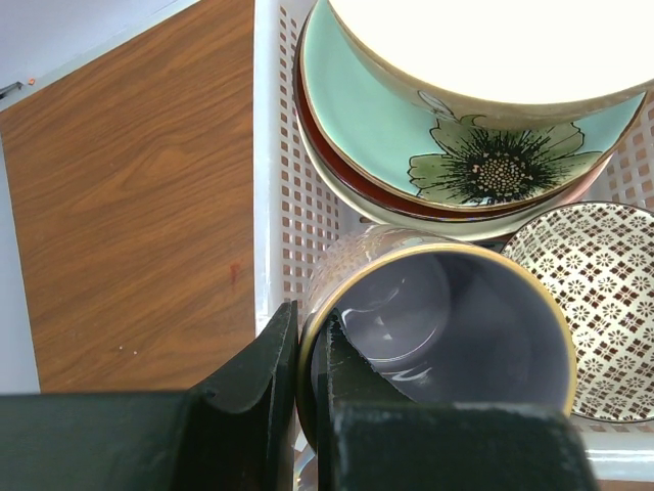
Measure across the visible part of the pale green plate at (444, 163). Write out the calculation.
Actual size ~ 16.9 cm
Edges: (304, 81), (593, 167)
Apparent size = sqrt((593 - 304)**2 + (167 - 81)**2) = 302 px
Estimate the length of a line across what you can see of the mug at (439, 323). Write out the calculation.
Actual size ~ 7.8 cm
Edges: (300, 342), (559, 308)
Apparent size = sqrt((559 - 300)**2 + (342 - 308)**2) = 261 px
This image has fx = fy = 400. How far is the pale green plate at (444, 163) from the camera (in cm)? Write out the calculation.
Depth = focal length * actual size / apparent size = 400 * 16.9 / 302 = 22.4 cm
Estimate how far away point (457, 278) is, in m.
0.171
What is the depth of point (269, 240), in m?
0.243
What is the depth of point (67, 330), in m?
0.394
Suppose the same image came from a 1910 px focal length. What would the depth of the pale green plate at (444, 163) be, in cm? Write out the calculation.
Depth = focal length * actual size / apparent size = 1910 * 16.9 / 302 = 106.9 cm
